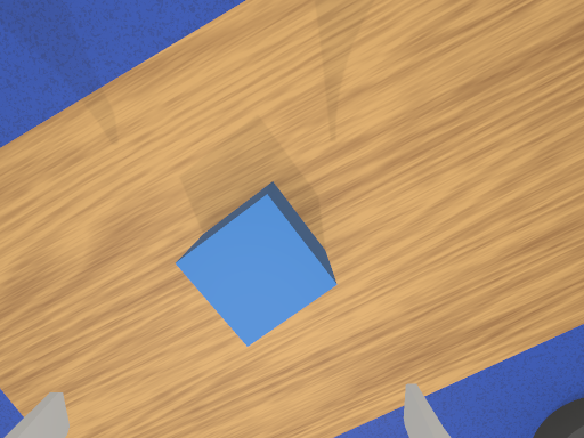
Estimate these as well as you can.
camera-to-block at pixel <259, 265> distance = 167 millimeters
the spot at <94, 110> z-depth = 204 millimeters
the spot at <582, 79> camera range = 202 millimeters
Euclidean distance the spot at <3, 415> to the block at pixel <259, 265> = 237 millimeters
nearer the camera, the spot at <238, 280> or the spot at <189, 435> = the spot at <238, 280>
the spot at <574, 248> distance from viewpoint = 224 millimeters
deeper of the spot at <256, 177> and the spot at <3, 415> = the spot at <3, 415>
